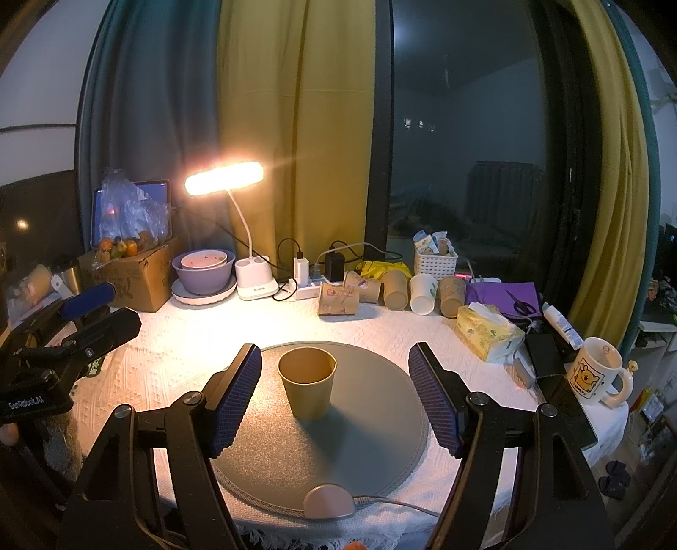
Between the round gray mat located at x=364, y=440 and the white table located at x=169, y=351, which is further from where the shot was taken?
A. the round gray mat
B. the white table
B. the white table
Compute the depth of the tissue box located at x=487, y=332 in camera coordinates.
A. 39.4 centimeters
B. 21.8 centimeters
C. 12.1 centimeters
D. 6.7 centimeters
A. 39.4 centimeters
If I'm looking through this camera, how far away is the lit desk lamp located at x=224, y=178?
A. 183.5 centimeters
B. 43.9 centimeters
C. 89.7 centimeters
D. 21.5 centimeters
B. 43.9 centimeters
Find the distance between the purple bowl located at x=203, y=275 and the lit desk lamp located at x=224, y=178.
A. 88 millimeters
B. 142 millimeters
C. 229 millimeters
C. 229 millimeters
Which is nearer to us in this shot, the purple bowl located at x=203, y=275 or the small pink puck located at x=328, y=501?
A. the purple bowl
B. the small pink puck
B. the small pink puck
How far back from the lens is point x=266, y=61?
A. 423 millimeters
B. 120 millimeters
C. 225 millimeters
A. 423 millimeters
